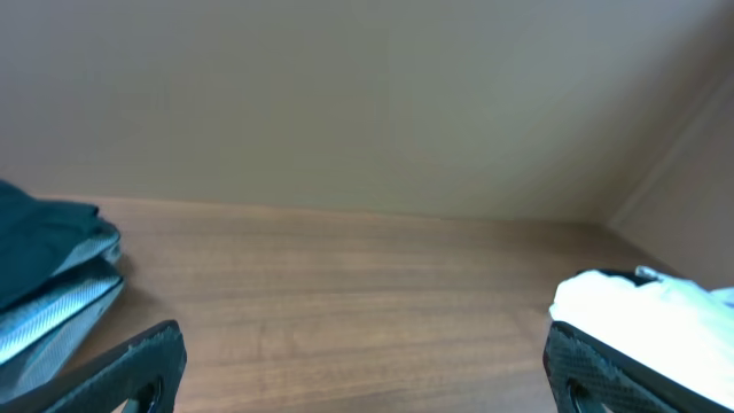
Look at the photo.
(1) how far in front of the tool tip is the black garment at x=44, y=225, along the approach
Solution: ~8.7 in
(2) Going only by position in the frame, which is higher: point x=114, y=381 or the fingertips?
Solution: The fingertips
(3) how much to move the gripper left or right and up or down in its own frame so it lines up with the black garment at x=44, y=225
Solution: Left by 11.5 in and down by 3.5 in
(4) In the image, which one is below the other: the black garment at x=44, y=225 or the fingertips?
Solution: The fingertips
